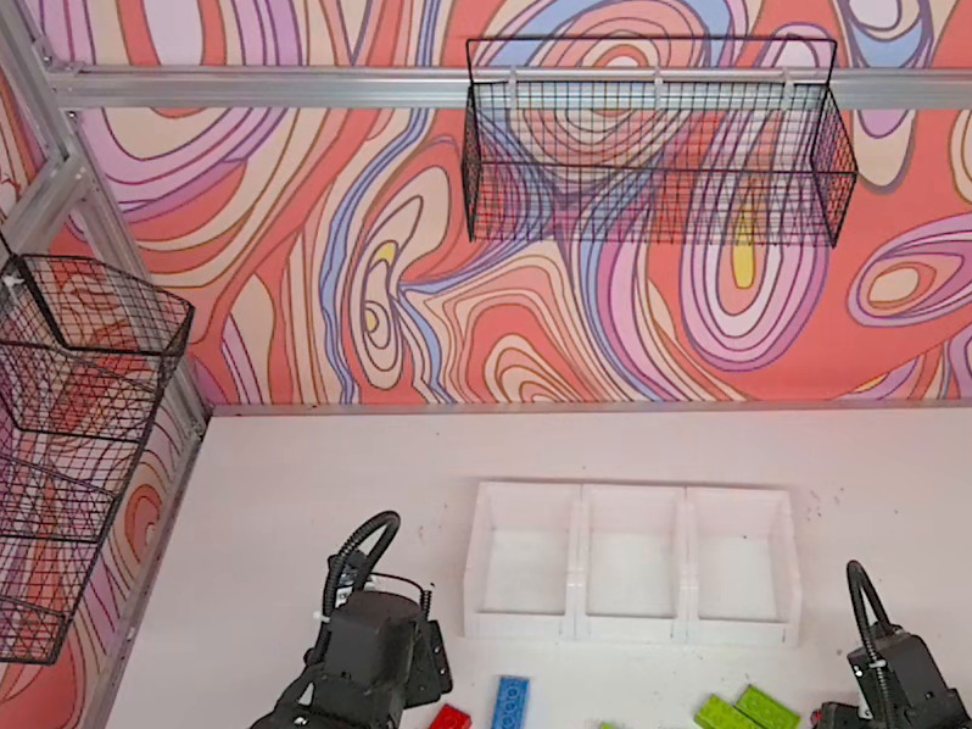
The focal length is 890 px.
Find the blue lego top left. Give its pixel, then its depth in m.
(512, 699), 0.943 m
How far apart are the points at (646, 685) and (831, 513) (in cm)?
34.7
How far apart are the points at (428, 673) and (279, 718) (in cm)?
17.9
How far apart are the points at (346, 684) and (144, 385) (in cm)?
36.4
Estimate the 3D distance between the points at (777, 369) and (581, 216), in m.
0.358
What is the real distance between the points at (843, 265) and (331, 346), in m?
0.680
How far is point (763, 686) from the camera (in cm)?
96.8
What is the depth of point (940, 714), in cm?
71.1
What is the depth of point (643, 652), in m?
0.990
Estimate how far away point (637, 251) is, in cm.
111.1
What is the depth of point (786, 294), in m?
1.160
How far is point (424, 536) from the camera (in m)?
1.098
